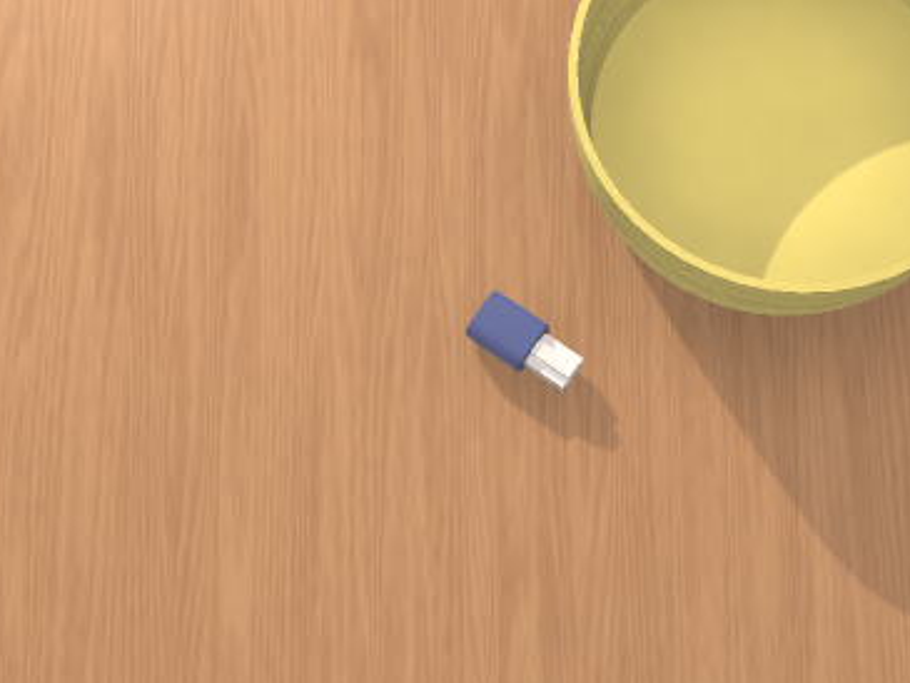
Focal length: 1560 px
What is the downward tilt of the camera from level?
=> Around 75 deg.
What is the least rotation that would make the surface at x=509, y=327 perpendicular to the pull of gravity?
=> Around 0 deg.
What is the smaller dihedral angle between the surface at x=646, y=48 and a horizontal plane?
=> Around 0 deg.
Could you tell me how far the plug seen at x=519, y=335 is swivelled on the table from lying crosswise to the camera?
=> Around 36 deg.
